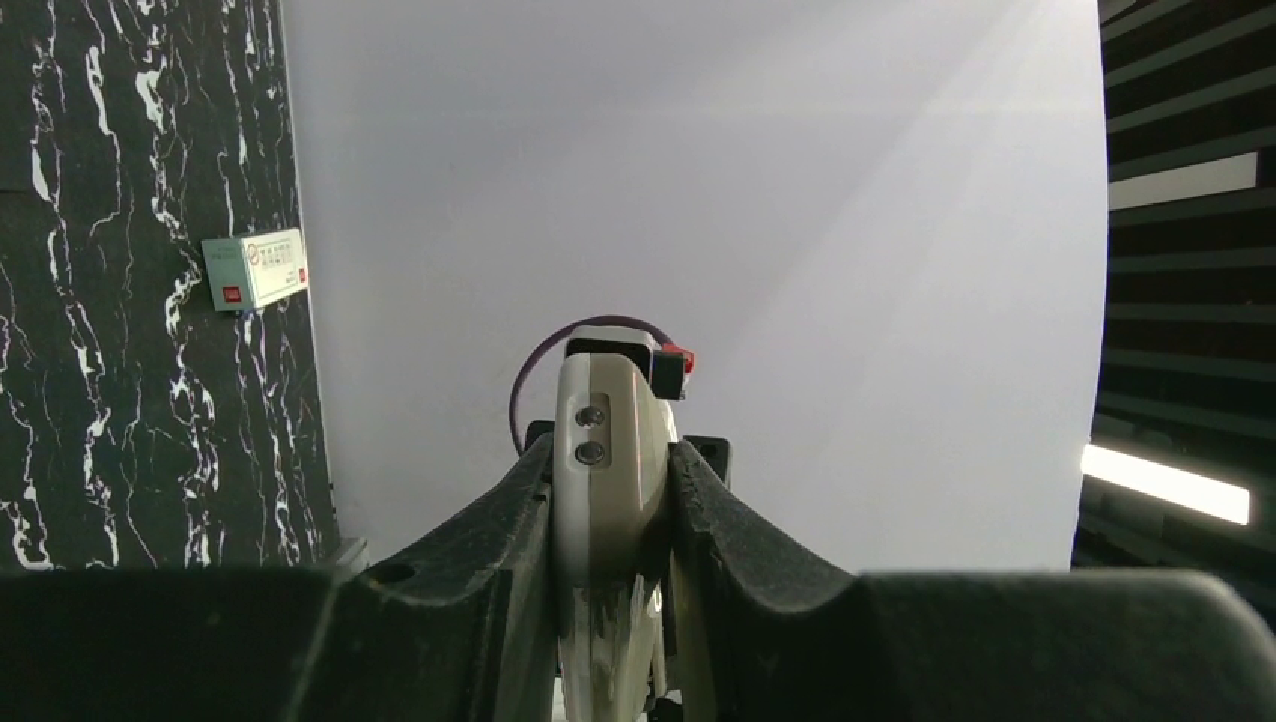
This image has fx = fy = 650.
Camera-to-small white box located at (255, 263) range? Report lengths in centimeters. Roughly is fine. Its depth is about 51 cm.
width of the small white box located at (255, 263)? Report lengths in centimeters. Roughly is fine. Something like 6 cm.
